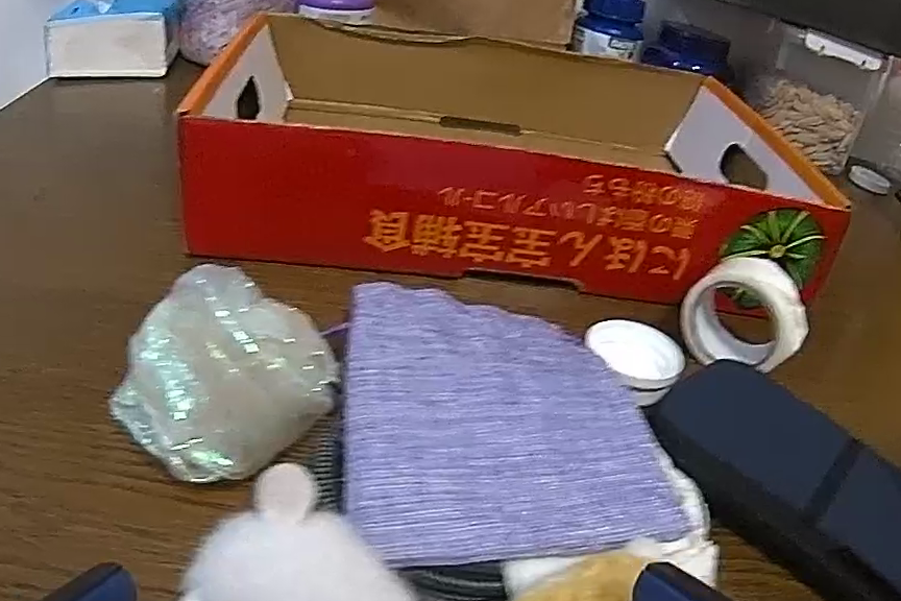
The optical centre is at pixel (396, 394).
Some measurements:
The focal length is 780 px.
- With axes x right, y down, z forward, give the vector in cm that goes from the camera to the tape roll.
= (15.8, -4.2, 30.2)
